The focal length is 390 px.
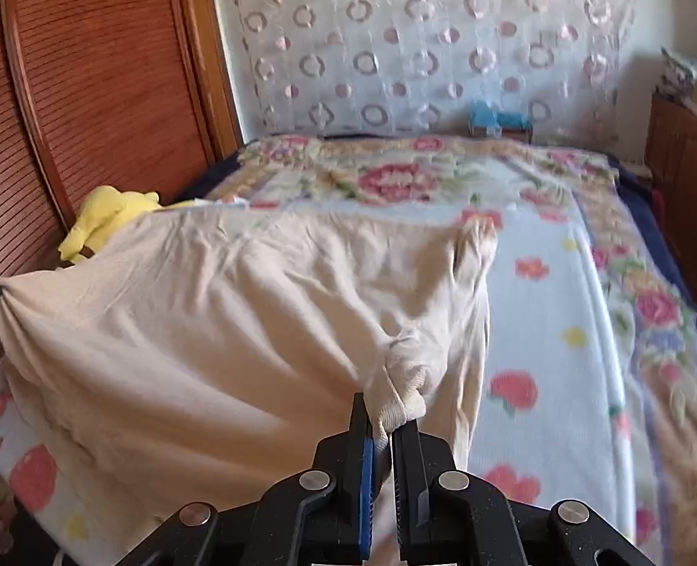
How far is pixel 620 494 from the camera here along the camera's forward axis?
0.185 metres

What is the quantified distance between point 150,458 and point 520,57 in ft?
6.817

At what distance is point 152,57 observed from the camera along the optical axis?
1.010 m

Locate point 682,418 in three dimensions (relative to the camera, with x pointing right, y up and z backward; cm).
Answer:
(56.2, -22.2, -43.7)

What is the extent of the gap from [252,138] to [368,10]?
1.079 meters

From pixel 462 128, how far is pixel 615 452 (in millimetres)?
1984

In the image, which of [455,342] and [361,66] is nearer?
[455,342]

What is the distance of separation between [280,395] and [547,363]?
0.709ft

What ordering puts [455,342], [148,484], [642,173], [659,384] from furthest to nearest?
[642,173]
[659,384]
[455,342]
[148,484]

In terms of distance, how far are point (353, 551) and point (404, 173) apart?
3.996 feet

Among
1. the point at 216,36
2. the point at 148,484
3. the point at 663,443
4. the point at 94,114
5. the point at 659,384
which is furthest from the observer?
the point at 216,36

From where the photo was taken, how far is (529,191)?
40.43 inches

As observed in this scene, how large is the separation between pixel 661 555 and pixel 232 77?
8.787 ft

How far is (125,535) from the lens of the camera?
189 mm

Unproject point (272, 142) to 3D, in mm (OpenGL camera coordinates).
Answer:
(-321, 580, -1504)

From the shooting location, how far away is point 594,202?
3.109 ft

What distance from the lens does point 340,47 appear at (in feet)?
5.909

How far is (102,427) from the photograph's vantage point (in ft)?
0.751

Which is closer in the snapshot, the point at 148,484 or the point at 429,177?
the point at 148,484

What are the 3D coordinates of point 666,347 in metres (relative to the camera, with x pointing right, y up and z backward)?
(0.609, -0.113, -0.550)

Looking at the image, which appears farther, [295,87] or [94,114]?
[295,87]

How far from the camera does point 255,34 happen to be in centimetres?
184.3

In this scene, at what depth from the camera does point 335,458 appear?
83 millimetres
